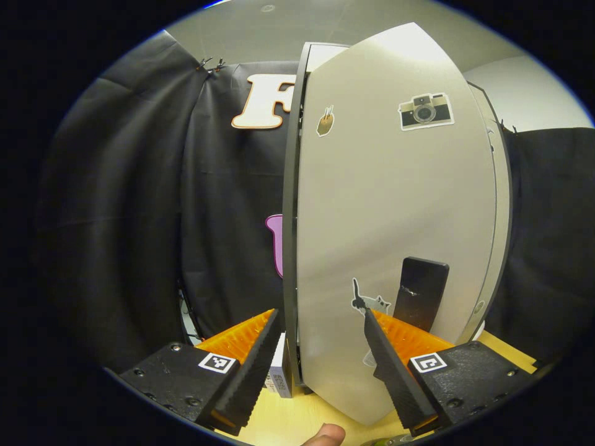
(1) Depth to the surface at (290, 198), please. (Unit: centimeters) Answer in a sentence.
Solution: From where the picture was taken, the surface at (290, 198) is about 28.3 centimeters away.
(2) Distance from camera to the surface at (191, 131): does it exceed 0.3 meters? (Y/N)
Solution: Y
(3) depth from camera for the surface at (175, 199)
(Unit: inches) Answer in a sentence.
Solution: The camera sees the surface at (175, 199) at a depth of 21.5 inches.
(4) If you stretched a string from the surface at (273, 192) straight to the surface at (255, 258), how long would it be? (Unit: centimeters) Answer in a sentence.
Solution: The estimated distance from the surface at (255, 258) to the surface at (273, 192) is 26.1 centimeters.
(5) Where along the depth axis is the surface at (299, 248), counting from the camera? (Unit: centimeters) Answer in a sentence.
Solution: The distance from the camera to the surface at (299, 248) is 28.4 centimeters.
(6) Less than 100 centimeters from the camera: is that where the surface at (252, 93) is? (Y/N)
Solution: Y
